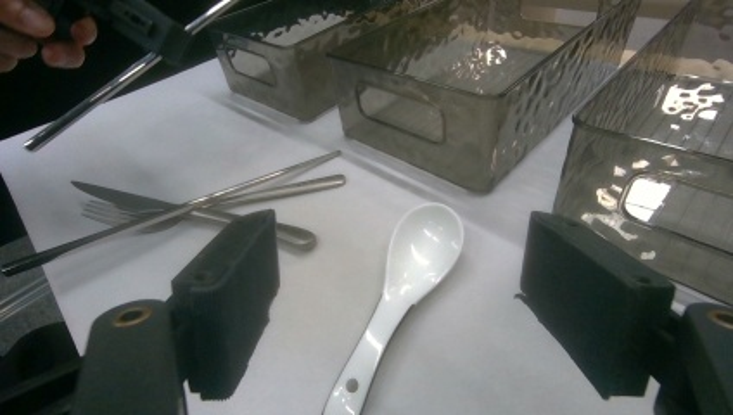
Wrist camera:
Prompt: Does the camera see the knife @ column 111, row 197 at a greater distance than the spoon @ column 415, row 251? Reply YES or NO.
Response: YES

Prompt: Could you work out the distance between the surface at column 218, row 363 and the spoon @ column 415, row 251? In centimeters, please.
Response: 17.9 centimeters

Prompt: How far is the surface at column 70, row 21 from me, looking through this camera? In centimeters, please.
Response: 23.8 centimeters

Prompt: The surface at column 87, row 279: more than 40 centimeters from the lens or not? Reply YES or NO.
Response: NO

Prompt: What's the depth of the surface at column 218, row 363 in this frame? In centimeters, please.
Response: 6.8 centimeters

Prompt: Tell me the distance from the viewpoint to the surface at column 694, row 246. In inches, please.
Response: 7.0 inches

